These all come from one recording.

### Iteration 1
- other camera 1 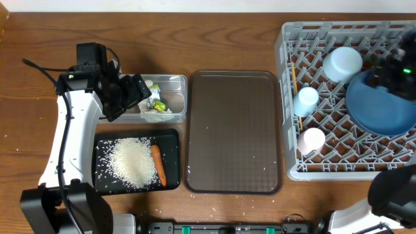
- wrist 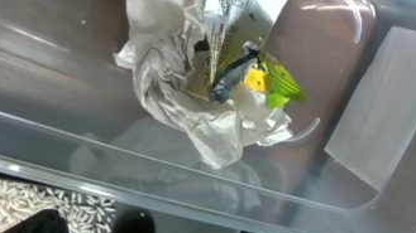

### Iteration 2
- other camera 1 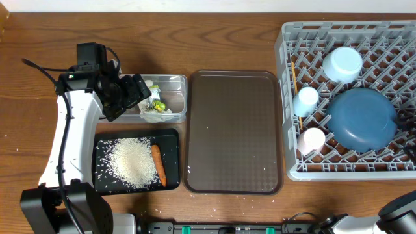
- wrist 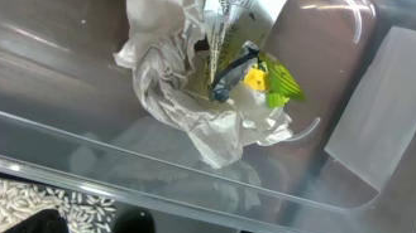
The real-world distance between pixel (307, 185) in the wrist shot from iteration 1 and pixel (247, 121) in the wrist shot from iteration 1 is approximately 3.6in.
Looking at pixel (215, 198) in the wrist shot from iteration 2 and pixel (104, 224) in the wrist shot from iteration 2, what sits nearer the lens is pixel (215, 198) in the wrist shot from iteration 2.
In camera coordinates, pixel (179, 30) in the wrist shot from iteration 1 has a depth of 7.1in.
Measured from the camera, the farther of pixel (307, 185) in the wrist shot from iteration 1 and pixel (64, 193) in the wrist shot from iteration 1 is pixel (307, 185) in the wrist shot from iteration 1.
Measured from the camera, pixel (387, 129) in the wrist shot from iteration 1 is 8.8in away.
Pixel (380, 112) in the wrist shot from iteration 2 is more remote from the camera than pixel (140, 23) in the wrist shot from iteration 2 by 1.4in.
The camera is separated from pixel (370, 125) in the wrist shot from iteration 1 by 9.3in.
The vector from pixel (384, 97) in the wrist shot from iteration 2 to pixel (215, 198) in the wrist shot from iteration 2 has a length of 5.1in.
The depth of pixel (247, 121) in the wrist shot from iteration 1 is 8.4in.
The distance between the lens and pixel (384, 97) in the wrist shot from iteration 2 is 9.2in.
